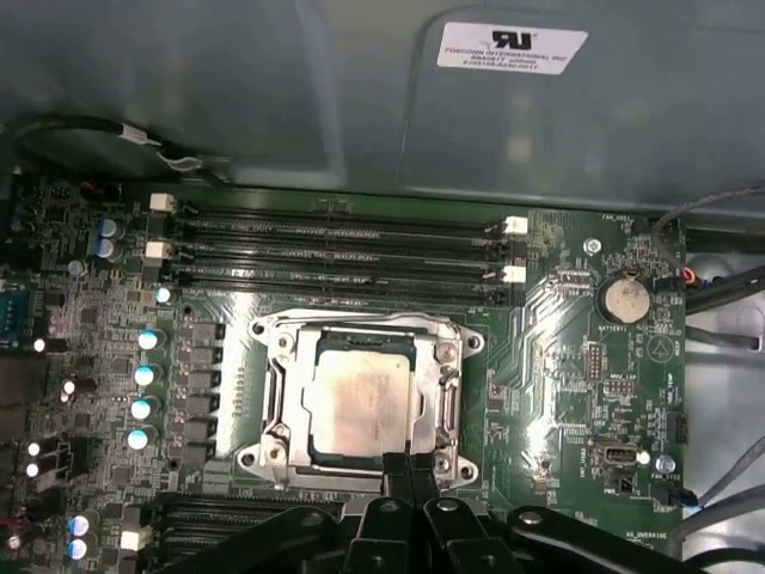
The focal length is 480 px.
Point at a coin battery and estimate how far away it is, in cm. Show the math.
Position in the image: (625, 299)
Endpoints: (605, 280), (643, 319)
Size in pixels = √((643 - 605)² + (319 - 280)²) = 54 px
True size ≈ 2.3 cm
Distance = focal length · true size / size in pixels = 480 · 2.3 / 54 = 20.4 cm
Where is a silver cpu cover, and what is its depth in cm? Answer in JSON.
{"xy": [360, 327], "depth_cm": 20.5}
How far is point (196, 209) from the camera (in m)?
0.21
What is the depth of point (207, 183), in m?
0.21
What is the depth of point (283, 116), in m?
0.15
